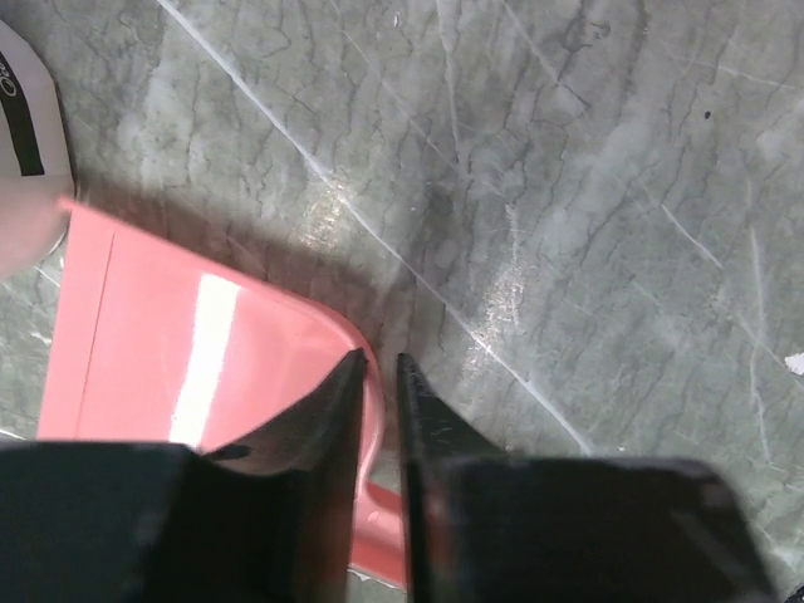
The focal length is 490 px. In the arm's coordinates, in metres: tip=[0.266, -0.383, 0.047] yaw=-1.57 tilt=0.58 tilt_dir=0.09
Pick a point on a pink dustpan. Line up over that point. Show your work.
Pink dustpan: pixel (177, 348)
Spot straight below the gripper: (389, 325)
Gap right in the image ~ -0.080 m
Gap up in the image ~ -0.010 m
Image right, in the arm's axes = (cos(yaw), sin(yaw)) = (cos(-1.57), sin(-1.57)) = (0.001, -1.000)
Image up, in the arm's axes = (-sin(yaw), cos(yaw)) = (1.000, 0.001)
Move = gap right * image right + gap up * image up = -0.080 * (0.001, -1.000) + (-0.010) * (1.000, 0.001) = (-0.010, 0.080) m
Target = tip + move = (0.266, -0.383) + (-0.010, 0.080) = (0.256, -0.303) m
Length of the move = sqrt((-0.010)**2 + 0.080**2) = 0.081 m
Lined up before moving (within 0.02 m)? 0.081 >= 0.02, so no
